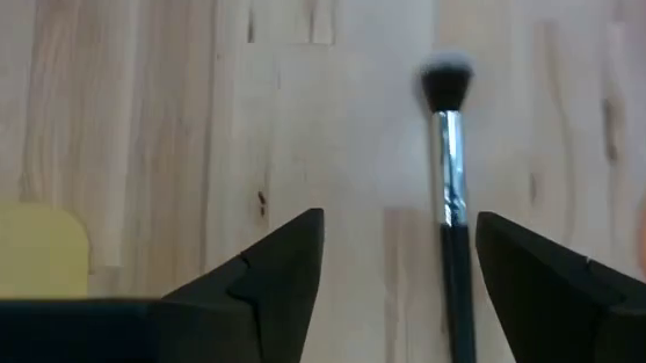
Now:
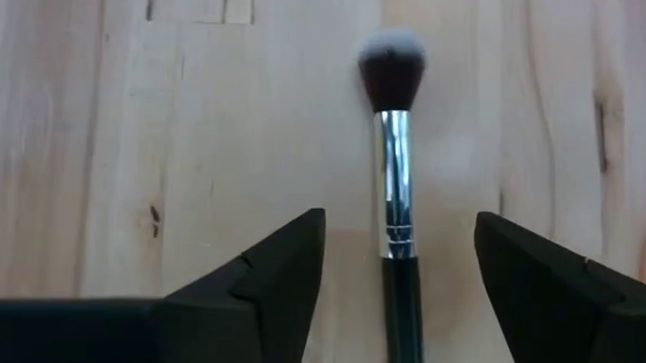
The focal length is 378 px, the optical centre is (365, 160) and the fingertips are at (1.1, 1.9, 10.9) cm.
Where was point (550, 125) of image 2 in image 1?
[568, 124]
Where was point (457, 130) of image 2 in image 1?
[498, 126]
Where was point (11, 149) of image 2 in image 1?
[145, 148]
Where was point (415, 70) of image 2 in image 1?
[465, 79]
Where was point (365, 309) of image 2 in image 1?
[427, 268]
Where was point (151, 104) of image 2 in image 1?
[255, 111]
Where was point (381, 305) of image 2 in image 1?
[439, 265]
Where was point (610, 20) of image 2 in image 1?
[614, 41]
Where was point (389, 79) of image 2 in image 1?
[445, 88]
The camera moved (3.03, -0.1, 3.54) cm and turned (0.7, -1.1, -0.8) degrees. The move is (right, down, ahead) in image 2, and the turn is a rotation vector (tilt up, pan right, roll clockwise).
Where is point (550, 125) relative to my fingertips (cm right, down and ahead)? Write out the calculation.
In image 1: (568, 124)
Lens distortion: small
Without the rotation = (568, 124) rotated by (-0.7, 1.1, 0.8) degrees = (578, 131)
Disparity in x = 578 − 550 = 28 px
Pixels from centre = 578 − 365 = 213 px
Depth = (focal length × move right − pixels from centre × move ahead) ÷ disparity = (378 × 3.03 − 213 × 3.54) ÷ 28 = (1145.34 − 754.02) ÷ 28 = 391.32 ÷ 28 = 14.0 cm
Right of the camera = (x − centre x) × depth ÷ focal length = (550 − 365) × 14.0 ÷ 378 = 6.9 cm
Down from the camera = (y − centre y) × depth ÷ focal length = (125 − 160) × 14.0 ÷ 378 = -1.3 cm
Offset = (right, down, depth) − fingertips = (6.9, -1.3, 14.0) − (1.1, 1.9, 10.9) = (5.8, -3.2, 3.1) cm
Would closing now pinch that exact spot? no
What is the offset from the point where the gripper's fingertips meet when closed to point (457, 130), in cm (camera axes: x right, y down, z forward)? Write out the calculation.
In image 1: (498, 126)
Lens distortion: small
Without the rotation = (498, 126) rotated by (-0.7, 1.1, 0.8) degrees = (507, 132)
Disparity in x = 507 − 457 = 50 px
Pixels from centre = 507 − 365 = 142 px
Depth = (focal length × move right − pixels from centre × move ahead) ÷ disparity = (378 × 3.03 − 142 × 3.54) ÷ 50 = (1145.34 − 502.68) ÷ 50 = 642.66 ÷ 50 = 12.9 cm
Right of the camera = (x − centre x) × depth ÷ focal length = (457 − 365) × 12.9 ÷ 378 = 3.1 cm
Down from the camera = (y − centre y) × depth ÷ focal length = (130 − 160) × 12.9 ÷ 378 = -1.0 cm
Offset = (right, down, depth) − fingertips = (3.1, -1.0, 12.9) − (1.1, 1.9, 10.9) = (2.0, -2.9, 2.0) cm
Would closing now pinch that exact spot? no
